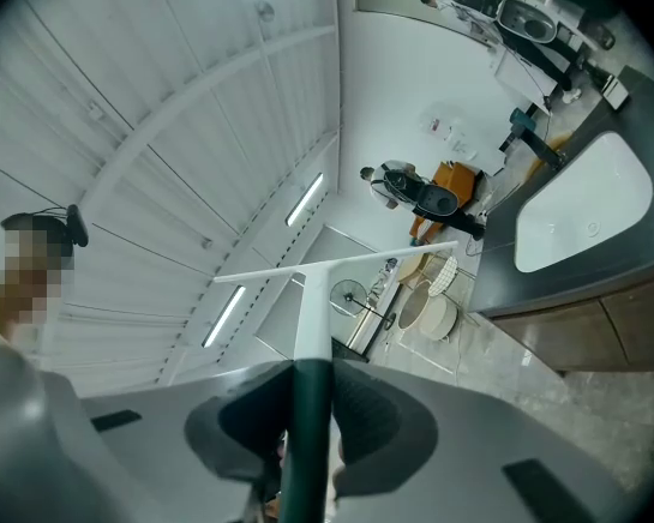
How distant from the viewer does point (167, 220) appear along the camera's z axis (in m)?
1.284

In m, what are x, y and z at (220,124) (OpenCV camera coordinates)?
(-0.958, -1.298, 1.289)

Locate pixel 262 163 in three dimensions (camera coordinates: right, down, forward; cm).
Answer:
(-81.7, -127.8, 210.2)

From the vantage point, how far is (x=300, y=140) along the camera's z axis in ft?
8.329

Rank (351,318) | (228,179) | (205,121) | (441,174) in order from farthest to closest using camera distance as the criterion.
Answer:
1. (351,318)
2. (441,174)
3. (228,179)
4. (205,121)

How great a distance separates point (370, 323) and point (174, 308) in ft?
12.008

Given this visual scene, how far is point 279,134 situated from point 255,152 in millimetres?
473

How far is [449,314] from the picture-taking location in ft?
5.037

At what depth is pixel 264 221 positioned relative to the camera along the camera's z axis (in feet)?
8.232

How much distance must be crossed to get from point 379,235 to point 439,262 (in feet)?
6.657

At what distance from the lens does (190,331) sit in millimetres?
2050

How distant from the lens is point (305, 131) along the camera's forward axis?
250.3 cm

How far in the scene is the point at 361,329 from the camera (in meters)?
3.887

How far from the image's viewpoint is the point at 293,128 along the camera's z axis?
2.236 m

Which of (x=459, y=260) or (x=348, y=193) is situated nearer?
(x=459, y=260)

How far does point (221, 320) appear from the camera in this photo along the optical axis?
2.292 m

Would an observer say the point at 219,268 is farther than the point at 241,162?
Yes

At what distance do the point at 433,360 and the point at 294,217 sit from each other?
2687 millimetres

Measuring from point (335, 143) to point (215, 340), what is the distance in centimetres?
465.4

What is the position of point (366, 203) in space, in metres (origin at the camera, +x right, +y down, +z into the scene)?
(1.054, -1.540, 4.664)

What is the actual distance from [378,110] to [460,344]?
3.364 m

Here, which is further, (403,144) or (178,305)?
(403,144)

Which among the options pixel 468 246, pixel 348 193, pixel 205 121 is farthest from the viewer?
pixel 348 193
